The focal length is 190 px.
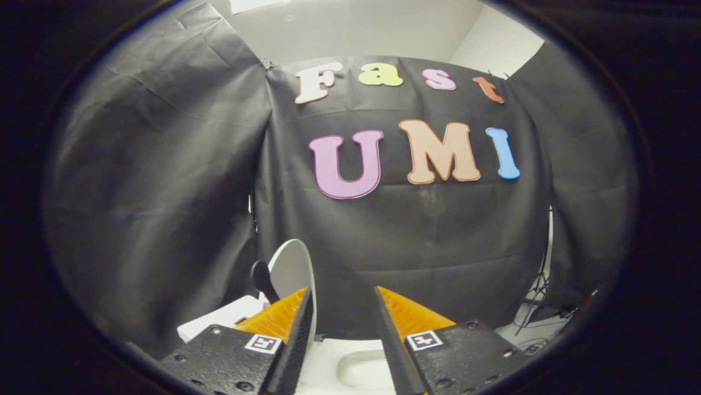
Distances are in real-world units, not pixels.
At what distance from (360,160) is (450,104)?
627mm

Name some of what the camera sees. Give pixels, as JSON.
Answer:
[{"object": "white toilet bowl", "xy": [356, 366]}, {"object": "white oval toilet lid", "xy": [289, 268]}]

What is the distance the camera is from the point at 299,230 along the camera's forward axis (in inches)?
26.77

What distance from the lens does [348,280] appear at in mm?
619

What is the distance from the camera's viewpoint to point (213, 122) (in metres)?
0.529

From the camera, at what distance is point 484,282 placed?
55.7 centimetres

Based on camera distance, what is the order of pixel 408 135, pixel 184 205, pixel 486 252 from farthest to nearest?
pixel 408 135
pixel 486 252
pixel 184 205

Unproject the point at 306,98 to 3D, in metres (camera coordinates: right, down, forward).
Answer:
(-0.220, -0.582, 0.844)

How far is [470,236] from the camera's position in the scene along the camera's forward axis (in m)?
0.622

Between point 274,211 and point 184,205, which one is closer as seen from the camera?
point 184,205

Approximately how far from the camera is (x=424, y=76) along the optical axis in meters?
0.857

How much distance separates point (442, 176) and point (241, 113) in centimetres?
90.4

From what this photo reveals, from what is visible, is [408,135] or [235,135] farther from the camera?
[408,135]

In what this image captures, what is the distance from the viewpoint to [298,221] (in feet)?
2.263

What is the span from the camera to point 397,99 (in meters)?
0.811

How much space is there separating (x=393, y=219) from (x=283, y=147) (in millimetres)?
565

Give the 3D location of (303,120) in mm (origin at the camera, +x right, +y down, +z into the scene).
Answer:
(-214, -407, 811)

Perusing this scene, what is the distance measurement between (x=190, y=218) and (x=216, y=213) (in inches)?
4.27
